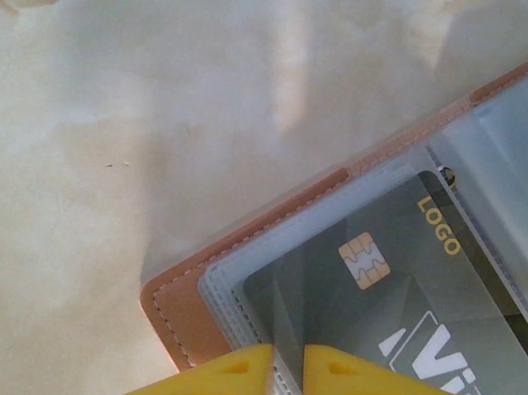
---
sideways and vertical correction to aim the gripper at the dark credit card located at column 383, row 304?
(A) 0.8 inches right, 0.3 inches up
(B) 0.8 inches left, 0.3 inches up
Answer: (A)
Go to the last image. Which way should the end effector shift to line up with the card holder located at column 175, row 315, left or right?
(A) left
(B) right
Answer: (A)
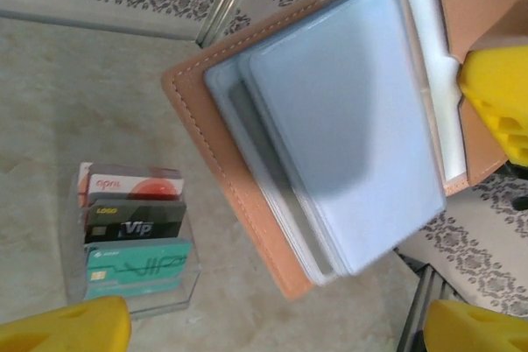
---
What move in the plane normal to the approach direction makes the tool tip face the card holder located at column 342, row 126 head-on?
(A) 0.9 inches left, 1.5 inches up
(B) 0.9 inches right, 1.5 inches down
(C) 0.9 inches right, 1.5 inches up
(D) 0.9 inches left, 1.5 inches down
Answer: (C)
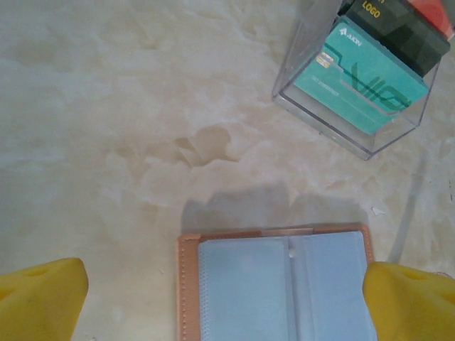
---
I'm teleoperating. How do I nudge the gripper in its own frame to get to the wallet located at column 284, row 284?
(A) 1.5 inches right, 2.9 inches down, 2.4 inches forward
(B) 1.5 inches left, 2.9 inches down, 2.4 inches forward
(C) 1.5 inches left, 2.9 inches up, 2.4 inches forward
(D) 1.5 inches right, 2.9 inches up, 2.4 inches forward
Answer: (A)
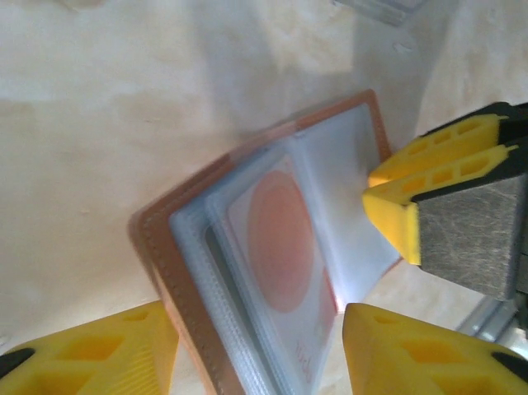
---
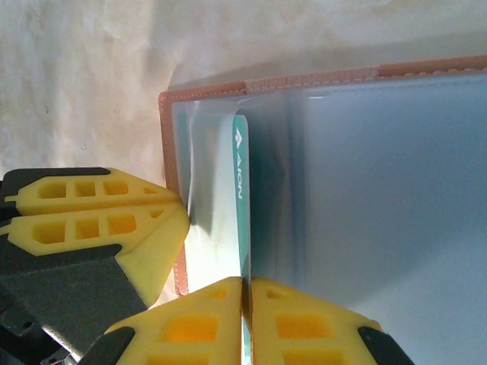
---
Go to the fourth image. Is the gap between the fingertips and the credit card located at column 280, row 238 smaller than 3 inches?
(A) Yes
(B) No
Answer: (A)
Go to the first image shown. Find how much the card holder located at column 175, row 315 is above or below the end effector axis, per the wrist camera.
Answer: 0.3 inches up.
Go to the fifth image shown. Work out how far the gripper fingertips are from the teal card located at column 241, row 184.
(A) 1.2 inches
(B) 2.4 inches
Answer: (A)
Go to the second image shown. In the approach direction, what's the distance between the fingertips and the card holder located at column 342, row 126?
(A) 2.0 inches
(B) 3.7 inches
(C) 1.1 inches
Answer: (A)
